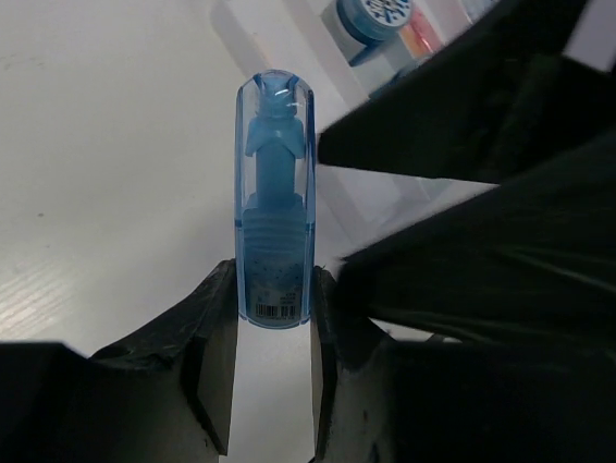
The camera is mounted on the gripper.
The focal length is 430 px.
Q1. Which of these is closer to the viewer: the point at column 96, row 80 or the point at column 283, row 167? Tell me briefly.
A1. It looks like the point at column 283, row 167 is nearer.

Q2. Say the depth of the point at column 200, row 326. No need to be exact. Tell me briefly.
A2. 9 cm.

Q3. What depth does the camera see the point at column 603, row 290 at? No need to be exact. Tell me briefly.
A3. Close to 9 cm.

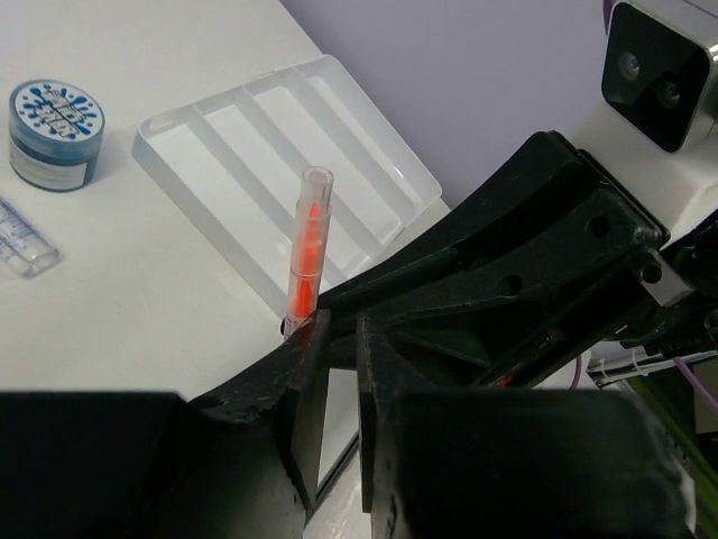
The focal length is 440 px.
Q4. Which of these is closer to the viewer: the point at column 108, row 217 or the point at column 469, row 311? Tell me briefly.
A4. It looks like the point at column 469, row 311 is nearer.

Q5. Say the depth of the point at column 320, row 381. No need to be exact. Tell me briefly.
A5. 13 cm.

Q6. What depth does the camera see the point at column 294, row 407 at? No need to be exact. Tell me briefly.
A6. Close to 8 cm.

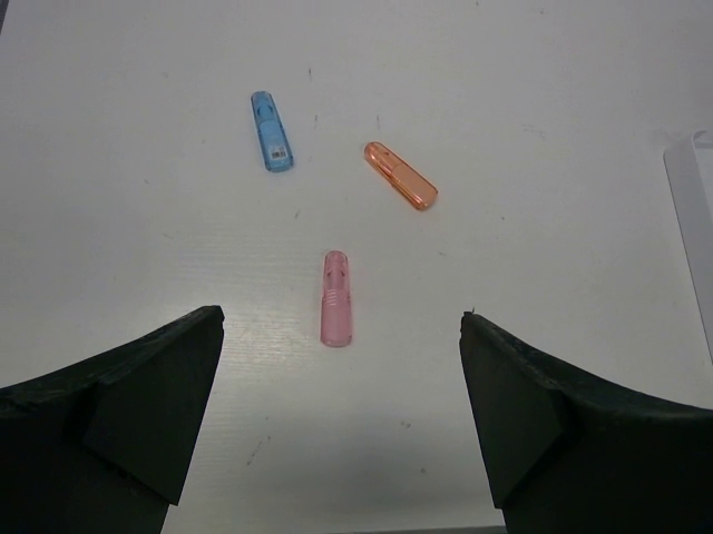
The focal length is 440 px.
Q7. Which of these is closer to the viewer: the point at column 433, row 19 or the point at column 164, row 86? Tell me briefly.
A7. It looks like the point at column 164, row 86 is nearer.

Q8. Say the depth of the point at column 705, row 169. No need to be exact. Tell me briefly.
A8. 49 cm.

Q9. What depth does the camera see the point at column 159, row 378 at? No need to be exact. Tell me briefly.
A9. Close to 10 cm.

